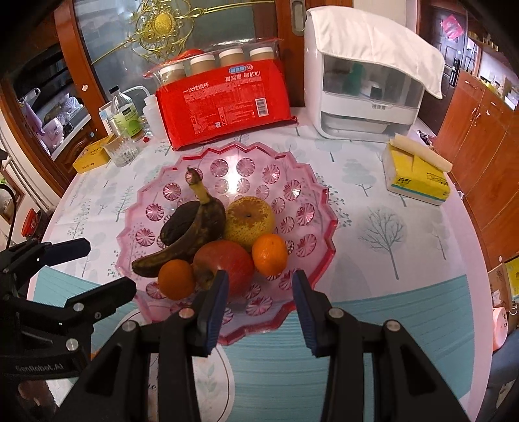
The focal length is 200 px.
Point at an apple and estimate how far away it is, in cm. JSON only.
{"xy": [217, 255], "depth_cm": 18.7}
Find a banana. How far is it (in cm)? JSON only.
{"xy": [208, 226], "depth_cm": 20.6}
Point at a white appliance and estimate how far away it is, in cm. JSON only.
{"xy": [368, 69], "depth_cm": 24.3}
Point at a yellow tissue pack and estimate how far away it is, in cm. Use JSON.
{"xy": [409, 176], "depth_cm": 26.0}
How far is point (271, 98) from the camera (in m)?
0.369
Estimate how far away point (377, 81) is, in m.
0.260
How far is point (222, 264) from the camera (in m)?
0.183
